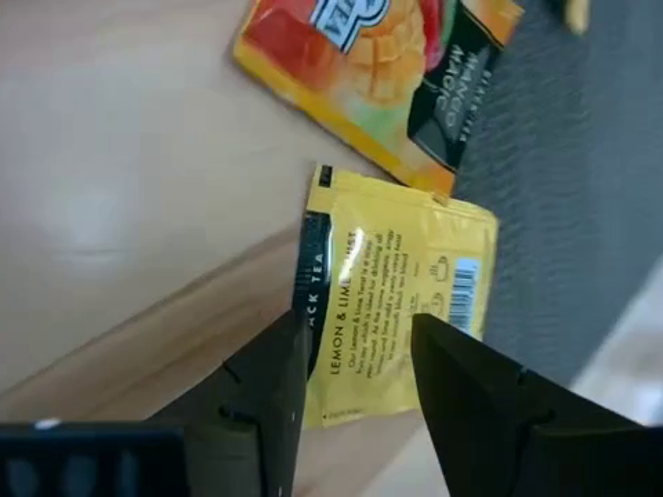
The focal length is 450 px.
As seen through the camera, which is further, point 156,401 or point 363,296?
point 363,296

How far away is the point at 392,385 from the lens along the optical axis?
0.13 metres

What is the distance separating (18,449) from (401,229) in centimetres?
10.0

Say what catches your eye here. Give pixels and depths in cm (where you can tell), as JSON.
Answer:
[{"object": "bench", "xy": [68, 207]}, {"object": "yellow tea sachet", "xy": [397, 307], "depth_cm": 12.3}, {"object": "orange mango sachet", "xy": [359, 69]}]

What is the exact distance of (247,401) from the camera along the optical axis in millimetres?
64

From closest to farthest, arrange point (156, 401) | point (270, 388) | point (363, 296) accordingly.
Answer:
1. point (270, 388)
2. point (156, 401)
3. point (363, 296)

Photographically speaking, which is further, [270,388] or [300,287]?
[300,287]

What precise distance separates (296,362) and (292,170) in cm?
4.4

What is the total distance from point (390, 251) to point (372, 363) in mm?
30

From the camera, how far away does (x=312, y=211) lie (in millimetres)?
108

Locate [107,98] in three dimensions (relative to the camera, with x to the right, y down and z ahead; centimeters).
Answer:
(-4.3, -2.8, 8.3)

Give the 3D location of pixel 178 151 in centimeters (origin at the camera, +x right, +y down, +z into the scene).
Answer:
(-3.2, -2.0, 9.2)

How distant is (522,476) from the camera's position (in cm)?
6.0

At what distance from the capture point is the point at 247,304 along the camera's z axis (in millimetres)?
103

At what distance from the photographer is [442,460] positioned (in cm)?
8.8

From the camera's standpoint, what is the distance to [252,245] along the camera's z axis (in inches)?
4.00

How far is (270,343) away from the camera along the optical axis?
85mm

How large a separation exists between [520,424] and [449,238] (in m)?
0.08
